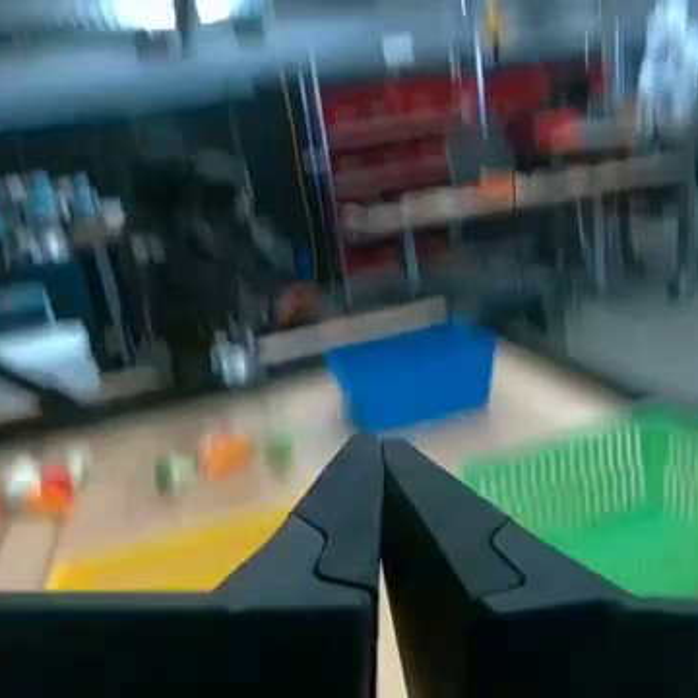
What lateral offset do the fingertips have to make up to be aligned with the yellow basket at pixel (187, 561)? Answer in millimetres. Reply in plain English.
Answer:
Roughly 92mm left.
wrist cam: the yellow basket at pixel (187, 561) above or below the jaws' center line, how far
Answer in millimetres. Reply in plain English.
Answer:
The yellow basket at pixel (187, 561) is 187mm down.
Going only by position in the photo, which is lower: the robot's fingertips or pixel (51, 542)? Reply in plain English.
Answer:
Pixel (51, 542) is lower in the photo.
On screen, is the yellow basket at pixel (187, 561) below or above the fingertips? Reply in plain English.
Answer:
In the 2D image, the yellow basket at pixel (187, 561) is below the fingertips.
